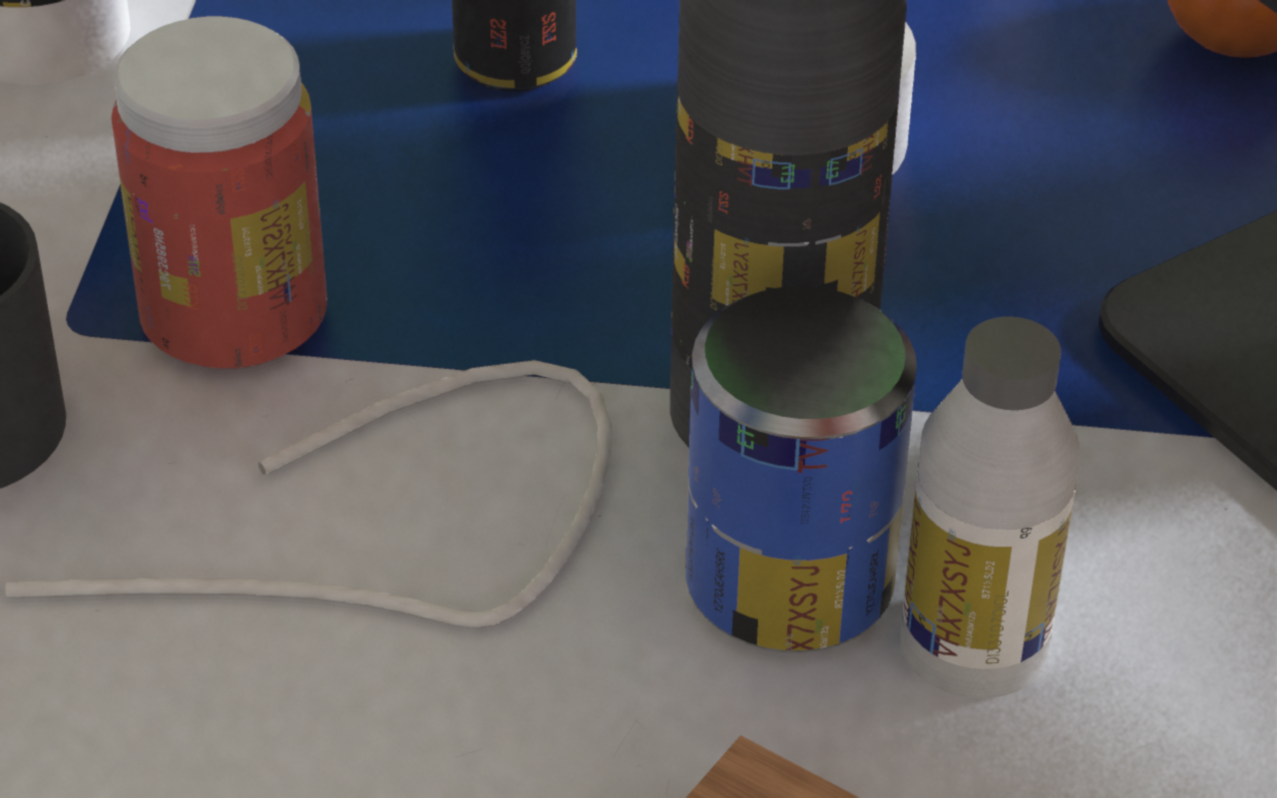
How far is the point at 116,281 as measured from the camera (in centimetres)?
113.1

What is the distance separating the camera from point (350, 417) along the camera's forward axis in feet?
3.50

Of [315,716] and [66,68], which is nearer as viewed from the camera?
[315,716]

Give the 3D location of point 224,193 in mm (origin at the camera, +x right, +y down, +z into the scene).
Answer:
(-149, -74, 1030)

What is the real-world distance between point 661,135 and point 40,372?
30.1 centimetres

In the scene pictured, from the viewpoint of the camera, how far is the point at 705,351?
3.082ft

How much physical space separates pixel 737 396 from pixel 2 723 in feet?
0.89

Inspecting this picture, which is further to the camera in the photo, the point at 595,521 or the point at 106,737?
the point at 595,521

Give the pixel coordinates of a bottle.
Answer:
(991,517)

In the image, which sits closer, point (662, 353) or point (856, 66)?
point (856, 66)

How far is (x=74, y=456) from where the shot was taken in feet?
3.47

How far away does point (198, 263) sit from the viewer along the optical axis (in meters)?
1.05

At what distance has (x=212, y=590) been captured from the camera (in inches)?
39.52

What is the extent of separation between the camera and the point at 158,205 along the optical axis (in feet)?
3.41

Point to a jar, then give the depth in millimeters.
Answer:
(219, 192), 1029 millimeters

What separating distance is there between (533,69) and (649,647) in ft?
1.06

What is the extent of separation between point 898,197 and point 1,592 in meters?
0.40

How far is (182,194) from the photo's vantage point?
1.03m

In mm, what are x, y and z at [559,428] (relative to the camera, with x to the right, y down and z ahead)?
(-30, 11, 1072)
